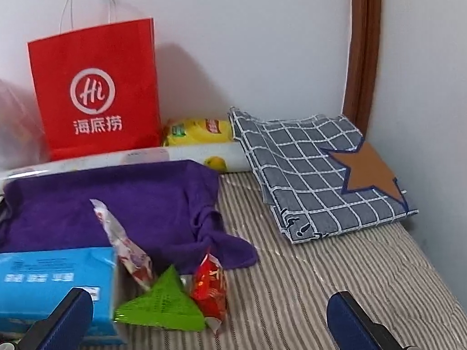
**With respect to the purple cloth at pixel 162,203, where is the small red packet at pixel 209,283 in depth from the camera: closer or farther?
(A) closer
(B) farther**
A

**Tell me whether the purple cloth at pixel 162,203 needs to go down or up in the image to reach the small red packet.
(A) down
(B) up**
A

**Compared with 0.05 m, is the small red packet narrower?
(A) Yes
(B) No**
A

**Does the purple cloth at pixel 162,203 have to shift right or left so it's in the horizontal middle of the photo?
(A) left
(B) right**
B

